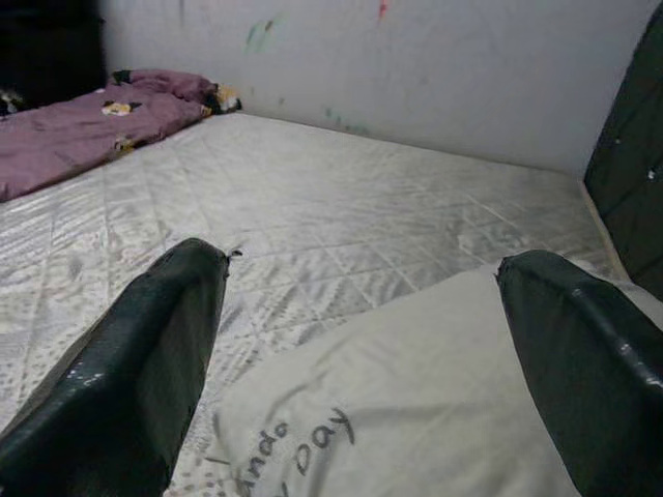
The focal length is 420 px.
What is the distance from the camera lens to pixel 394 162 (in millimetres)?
1264

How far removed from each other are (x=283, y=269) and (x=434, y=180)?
1.957 feet

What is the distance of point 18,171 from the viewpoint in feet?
3.114

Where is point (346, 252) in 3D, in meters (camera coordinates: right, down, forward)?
(0.027, 0.015, 0.819)

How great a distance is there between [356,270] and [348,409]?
16.96 inches

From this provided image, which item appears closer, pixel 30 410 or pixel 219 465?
pixel 30 410

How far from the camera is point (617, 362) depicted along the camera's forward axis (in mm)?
63

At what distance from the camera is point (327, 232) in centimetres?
87.8

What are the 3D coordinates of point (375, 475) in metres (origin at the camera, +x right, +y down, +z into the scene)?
(0.032, 0.170, 0.309)

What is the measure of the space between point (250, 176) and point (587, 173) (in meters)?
0.952

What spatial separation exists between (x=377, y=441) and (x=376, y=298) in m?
0.388

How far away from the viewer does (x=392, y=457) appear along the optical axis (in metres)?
0.316

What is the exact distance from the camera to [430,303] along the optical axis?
486mm

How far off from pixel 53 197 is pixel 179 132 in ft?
1.666

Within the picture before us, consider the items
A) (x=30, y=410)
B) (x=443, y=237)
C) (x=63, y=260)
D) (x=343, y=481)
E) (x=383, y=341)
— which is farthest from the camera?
(x=443, y=237)

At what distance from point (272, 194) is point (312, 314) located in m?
0.432

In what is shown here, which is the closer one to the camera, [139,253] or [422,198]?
[139,253]

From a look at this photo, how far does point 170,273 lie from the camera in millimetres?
75

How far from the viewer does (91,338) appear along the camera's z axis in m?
0.060

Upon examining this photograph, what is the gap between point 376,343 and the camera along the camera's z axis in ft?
1.371

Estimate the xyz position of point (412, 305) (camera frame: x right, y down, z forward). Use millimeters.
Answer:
(93, 71, 486)

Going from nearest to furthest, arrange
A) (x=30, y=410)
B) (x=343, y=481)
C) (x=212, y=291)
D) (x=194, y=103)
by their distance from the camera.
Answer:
(x=30, y=410)
(x=212, y=291)
(x=343, y=481)
(x=194, y=103)

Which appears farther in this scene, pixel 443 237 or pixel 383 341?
pixel 443 237
